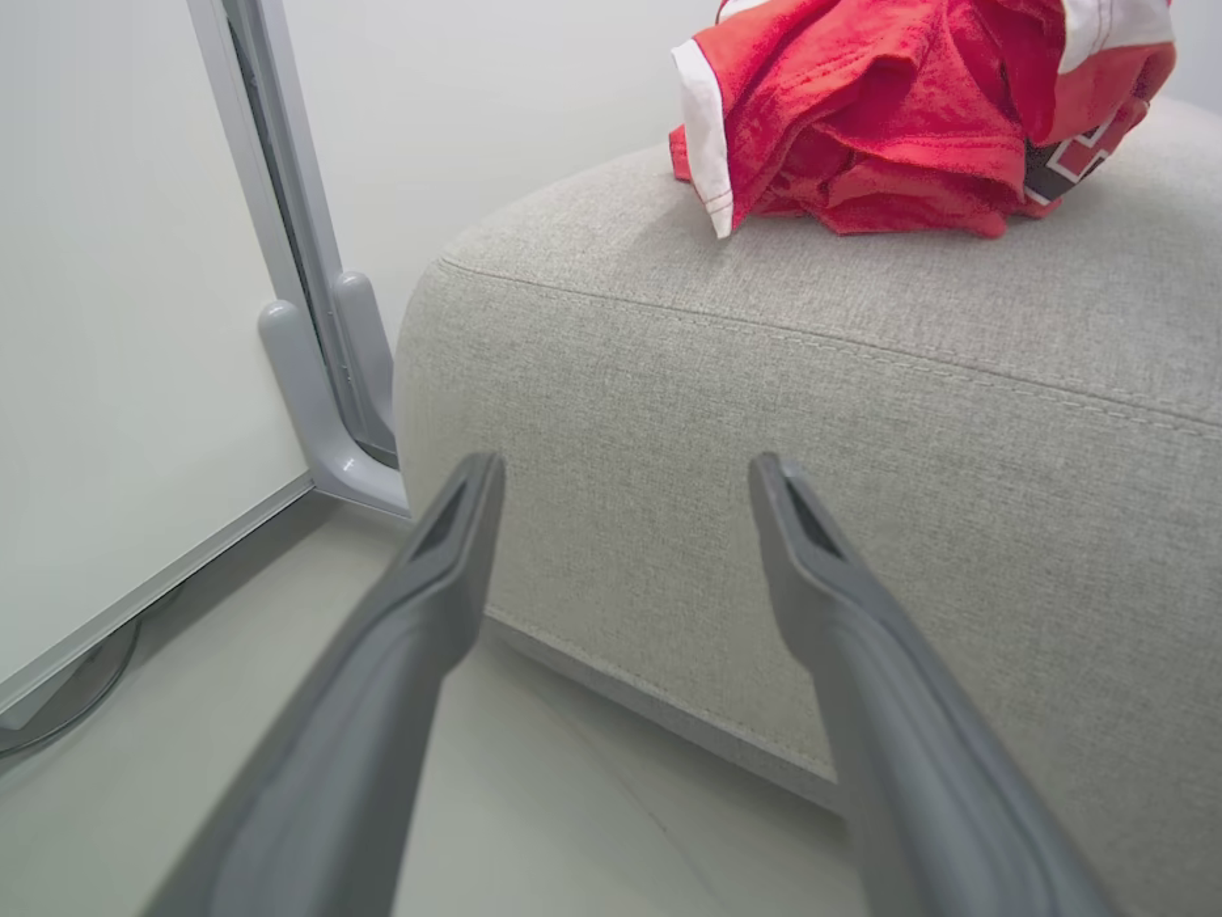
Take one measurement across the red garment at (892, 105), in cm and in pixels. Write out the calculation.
True size ≈ 17.4 cm
Edge pixels: (684, 105), (1146, 105)
Size in the image = 1146 - 684 = 462 px
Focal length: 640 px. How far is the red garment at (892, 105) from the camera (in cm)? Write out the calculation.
Depth = focal length * true size / size in the image = 640 * 17.4 / 462 = 24.1 cm
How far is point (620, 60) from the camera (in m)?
0.918
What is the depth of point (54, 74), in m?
0.366
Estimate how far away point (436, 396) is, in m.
0.352
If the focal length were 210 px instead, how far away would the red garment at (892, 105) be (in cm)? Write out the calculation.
Depth = focal length * true size / size in the image = 210 * 17.4 / 462 = 7.9 cm
